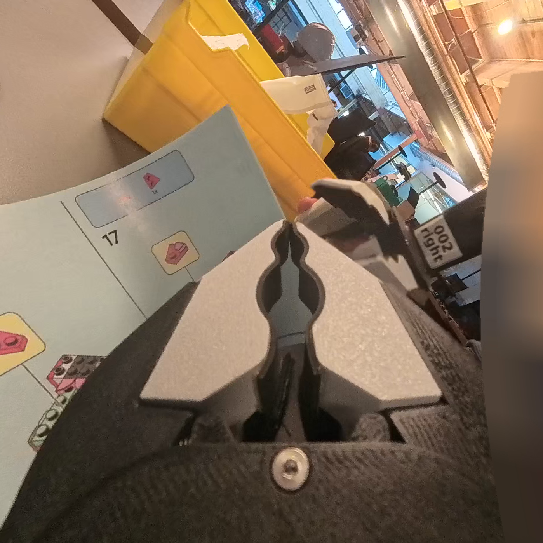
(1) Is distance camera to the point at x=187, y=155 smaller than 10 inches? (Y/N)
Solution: Y
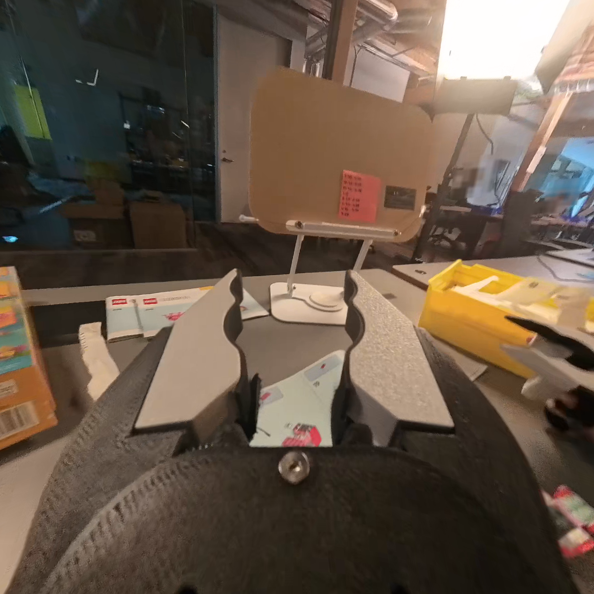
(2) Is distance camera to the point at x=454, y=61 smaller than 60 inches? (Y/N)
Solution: Y
